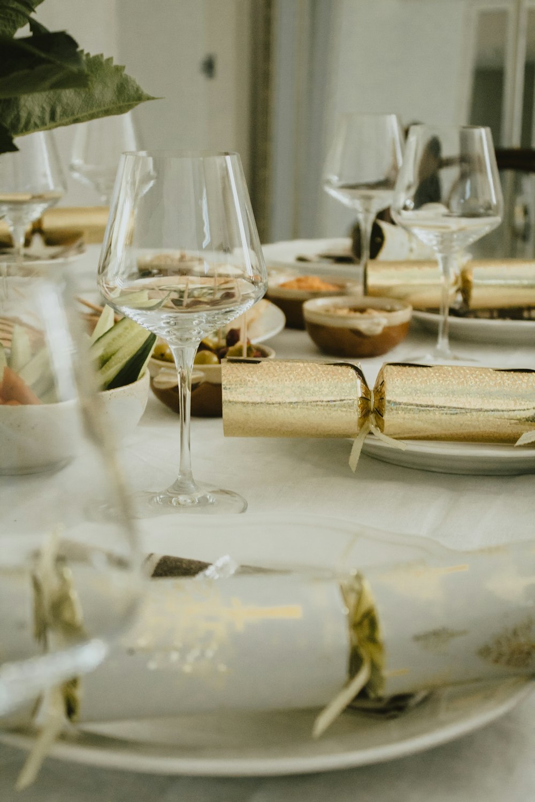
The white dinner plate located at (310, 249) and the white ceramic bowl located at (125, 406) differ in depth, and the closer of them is the white ceramic bowl.
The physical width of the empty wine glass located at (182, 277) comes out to 10.3 centimeters.
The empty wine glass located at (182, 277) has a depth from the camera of 80.4 centimeters.
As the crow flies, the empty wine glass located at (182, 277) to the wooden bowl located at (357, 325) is 34.5 centimeters.
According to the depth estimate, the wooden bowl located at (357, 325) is 112.3 centimeters from the camera.
